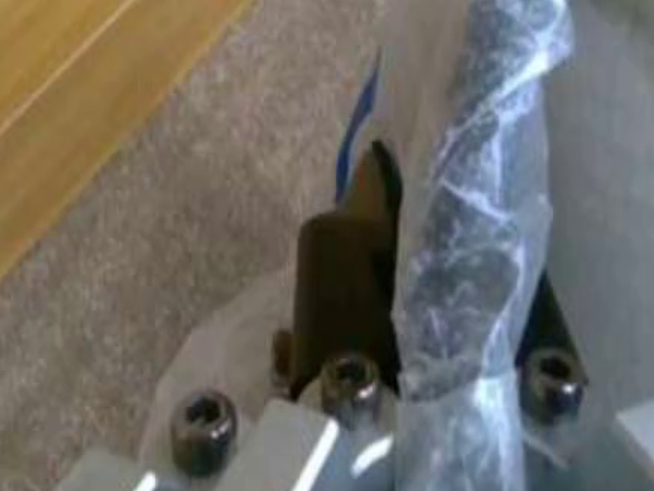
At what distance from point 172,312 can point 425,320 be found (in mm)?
284

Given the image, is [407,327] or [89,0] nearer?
[407,327]

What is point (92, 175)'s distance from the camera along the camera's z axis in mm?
383

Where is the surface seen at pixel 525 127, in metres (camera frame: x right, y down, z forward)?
(0.030, -0.013, 0.109)

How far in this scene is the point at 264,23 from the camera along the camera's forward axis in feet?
1.431

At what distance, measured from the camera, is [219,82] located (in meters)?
0.418

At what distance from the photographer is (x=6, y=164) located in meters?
0.307

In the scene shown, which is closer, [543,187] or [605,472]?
[605,472]

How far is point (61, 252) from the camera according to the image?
0.370 metres

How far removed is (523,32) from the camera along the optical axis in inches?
4.29

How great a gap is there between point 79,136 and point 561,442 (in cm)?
29.4

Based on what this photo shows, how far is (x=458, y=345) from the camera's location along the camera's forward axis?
102 millimetres

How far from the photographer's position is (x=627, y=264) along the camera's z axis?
0.395 feet

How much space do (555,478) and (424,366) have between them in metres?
0.020

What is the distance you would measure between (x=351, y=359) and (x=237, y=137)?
12.41 inches

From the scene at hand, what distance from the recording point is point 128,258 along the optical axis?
37.7cm

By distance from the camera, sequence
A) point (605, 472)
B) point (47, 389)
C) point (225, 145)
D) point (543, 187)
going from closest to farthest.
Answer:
1. point (605, 472)
2. point (543, 187)
3. point (47, 389)
4. point (225, 145)

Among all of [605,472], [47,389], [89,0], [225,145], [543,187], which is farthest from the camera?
[225,145]

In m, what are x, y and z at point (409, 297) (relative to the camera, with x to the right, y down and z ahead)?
(0.012, 0.006, 0.107)

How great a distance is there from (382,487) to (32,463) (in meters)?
0.284

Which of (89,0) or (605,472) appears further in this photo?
(89,0)

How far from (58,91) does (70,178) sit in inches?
2.47

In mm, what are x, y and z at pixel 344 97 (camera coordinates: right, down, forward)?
(10, -66, 432)
